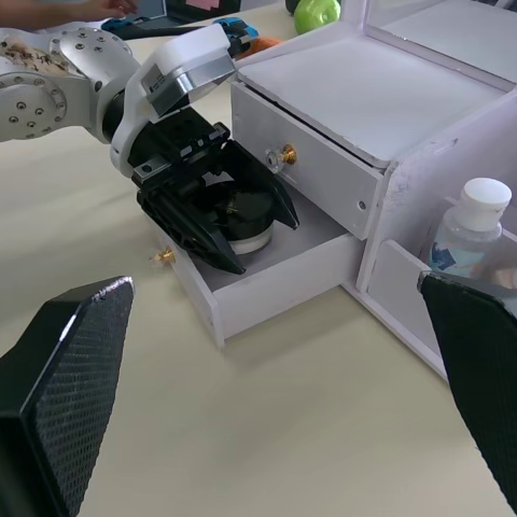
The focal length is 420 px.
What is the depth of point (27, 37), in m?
0.266
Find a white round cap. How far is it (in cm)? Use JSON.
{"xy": [486, 196], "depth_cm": 21.9}
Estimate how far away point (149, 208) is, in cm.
27.4
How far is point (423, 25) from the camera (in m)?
0.330
